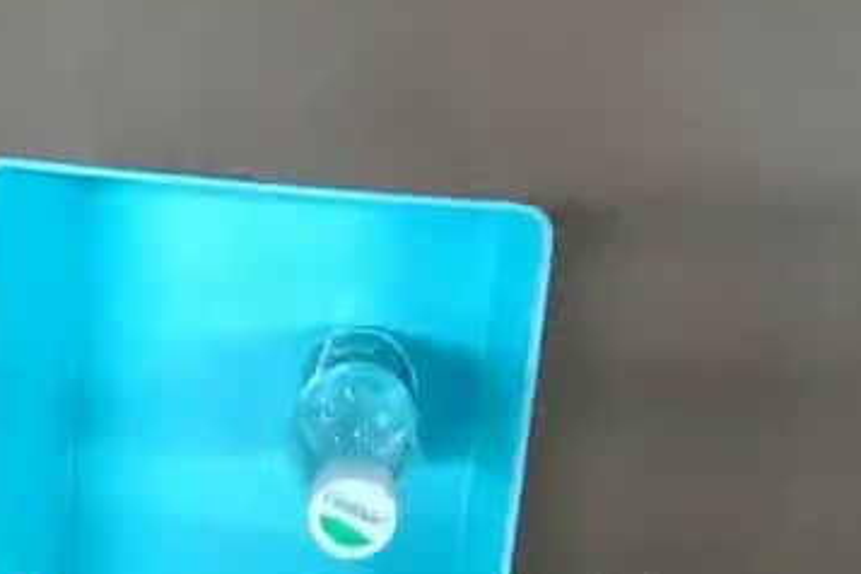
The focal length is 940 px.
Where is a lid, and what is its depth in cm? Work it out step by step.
Pixel: (355, 512)
Opposite edges: (353, 464), (353, 558)
Apparent size = 558 − 464 = 94 px
True size ≈ 3.2 cm
Depth = focal length × true size ÷ apparent size = 940 × 3.2 ÷ 94 = 32.0 cm
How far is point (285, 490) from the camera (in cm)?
50.5
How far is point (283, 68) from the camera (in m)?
0.464
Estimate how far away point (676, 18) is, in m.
0.458
